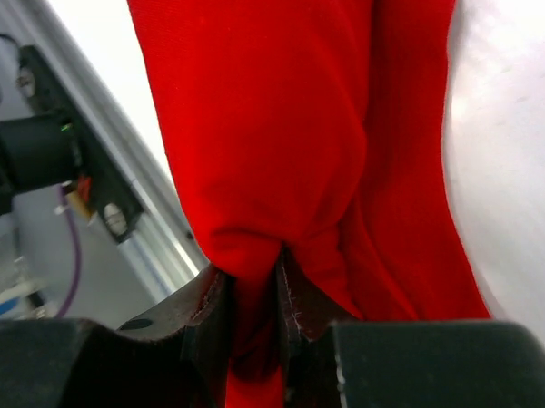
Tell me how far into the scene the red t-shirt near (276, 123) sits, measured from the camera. 3.9 in
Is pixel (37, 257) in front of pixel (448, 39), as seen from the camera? no
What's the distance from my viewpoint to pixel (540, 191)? 4.7 in
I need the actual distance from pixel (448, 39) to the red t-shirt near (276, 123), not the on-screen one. 2.8 in
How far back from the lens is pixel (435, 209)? 5.4 in
